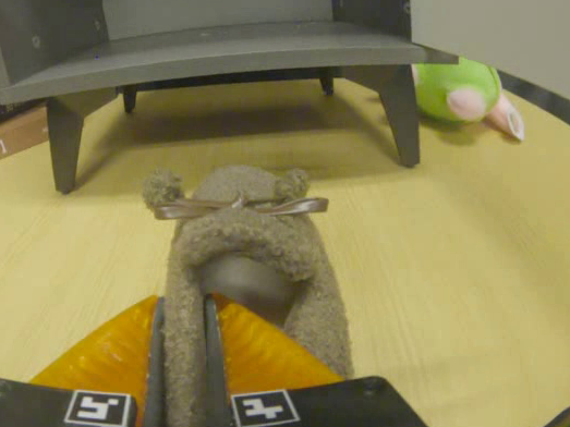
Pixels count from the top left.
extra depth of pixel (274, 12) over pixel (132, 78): 0.216 m.
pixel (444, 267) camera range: 0.218 m.
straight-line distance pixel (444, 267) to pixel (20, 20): 0.405 m.
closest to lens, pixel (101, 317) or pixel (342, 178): Pixel (101, 317).
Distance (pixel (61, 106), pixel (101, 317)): 0.216 m.
